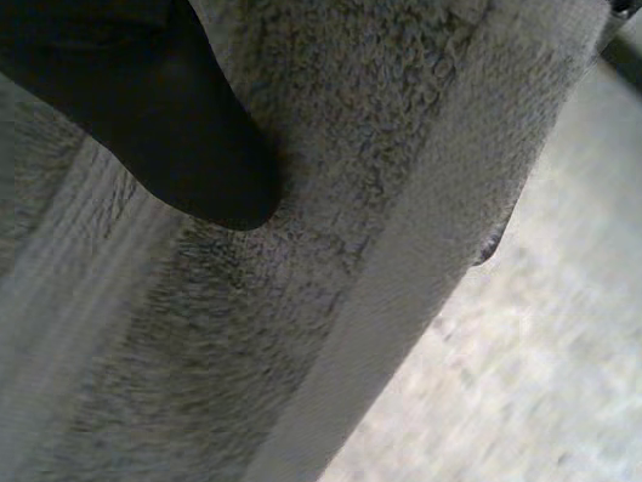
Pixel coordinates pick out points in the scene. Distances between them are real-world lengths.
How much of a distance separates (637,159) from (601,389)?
19.30 inches

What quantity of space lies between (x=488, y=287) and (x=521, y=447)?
0.214 metres

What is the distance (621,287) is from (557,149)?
0.854 ft

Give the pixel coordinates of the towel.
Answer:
[242, 332]

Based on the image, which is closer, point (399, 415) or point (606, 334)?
point (399, 415)

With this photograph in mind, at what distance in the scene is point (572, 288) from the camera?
732 millimetres

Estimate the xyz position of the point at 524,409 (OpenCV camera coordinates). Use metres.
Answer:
(0.268, 0.222, 0.619)

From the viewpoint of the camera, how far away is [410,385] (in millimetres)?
584

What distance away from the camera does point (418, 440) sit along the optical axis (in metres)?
0.558

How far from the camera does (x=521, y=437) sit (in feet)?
1.971

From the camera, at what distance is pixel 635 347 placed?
72.3cm

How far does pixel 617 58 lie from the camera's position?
39.28 inches

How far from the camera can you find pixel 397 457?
0.547 m

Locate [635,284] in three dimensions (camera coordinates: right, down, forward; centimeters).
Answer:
(51.7, 7.2, 77.9)

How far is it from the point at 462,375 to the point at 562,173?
0.436 meters

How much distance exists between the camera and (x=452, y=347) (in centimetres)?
62.4
